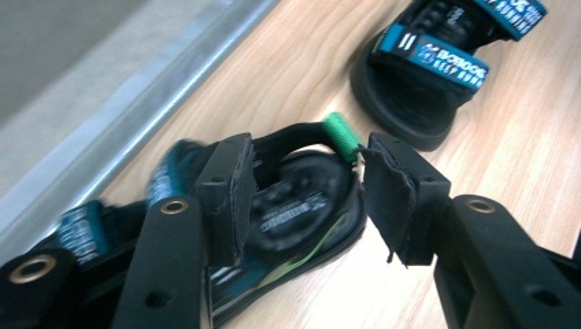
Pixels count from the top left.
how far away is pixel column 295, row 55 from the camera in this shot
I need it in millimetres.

About 240 millimetres from the camera.

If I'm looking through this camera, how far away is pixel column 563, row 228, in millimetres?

I'd say 221 millimetres.

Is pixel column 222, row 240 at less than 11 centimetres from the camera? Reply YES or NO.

YES

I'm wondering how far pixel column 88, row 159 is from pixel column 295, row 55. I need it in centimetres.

Best guess: 16.8 centimetres.

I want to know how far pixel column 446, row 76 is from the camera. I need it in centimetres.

Maybe 18.0 centimetres.

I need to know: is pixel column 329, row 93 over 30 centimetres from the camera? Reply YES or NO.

NO

